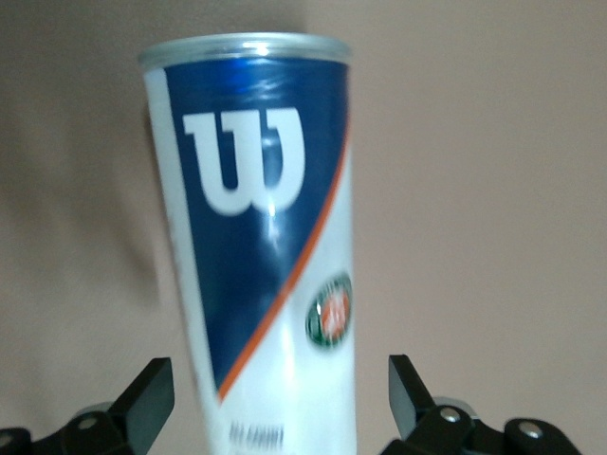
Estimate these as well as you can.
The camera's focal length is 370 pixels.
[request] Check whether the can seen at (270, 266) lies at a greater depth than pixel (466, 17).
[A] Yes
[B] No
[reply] B
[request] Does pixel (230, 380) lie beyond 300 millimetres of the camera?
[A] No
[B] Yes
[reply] A
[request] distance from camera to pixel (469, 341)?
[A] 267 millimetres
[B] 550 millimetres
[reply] A
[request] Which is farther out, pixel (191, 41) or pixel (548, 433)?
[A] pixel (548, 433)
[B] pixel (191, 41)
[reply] B
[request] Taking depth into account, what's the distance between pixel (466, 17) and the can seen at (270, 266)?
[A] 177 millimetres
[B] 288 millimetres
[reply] A
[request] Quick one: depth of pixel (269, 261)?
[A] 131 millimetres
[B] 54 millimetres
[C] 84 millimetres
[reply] A
